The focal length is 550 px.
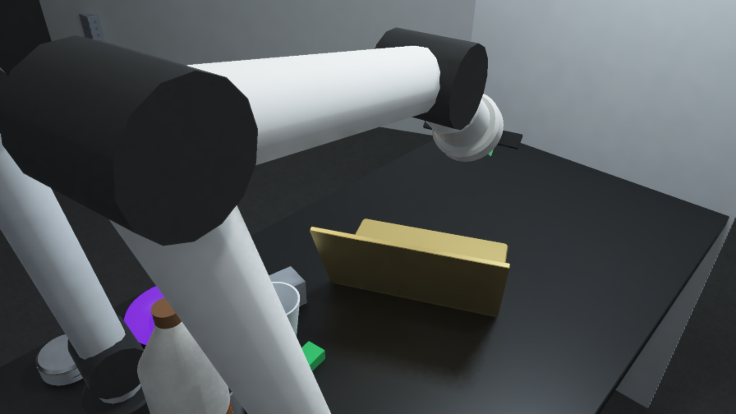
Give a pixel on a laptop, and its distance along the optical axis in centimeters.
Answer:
[417,264], 88.9 centimeters

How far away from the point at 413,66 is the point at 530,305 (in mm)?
691

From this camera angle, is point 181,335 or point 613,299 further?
point 613,299

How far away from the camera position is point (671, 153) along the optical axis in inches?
51.21

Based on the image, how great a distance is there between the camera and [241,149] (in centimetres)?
26.8

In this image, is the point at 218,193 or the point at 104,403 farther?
the point at 104,403

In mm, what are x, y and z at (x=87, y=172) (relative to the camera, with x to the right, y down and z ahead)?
(-114, -14, 224)

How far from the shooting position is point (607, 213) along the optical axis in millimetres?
1270

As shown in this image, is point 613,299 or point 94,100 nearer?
point 94,100

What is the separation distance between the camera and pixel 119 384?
2.464 feet

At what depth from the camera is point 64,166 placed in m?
0.232

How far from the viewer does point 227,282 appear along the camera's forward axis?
1.032 feet

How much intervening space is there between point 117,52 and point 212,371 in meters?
0.419

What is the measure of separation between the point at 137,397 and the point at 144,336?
14.8cm

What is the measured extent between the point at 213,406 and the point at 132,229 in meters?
0.434

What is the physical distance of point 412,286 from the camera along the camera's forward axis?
38.12 inches

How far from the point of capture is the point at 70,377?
842 mm

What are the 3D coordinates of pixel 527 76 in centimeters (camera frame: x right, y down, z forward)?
(43.1, -35.1, 147.8)
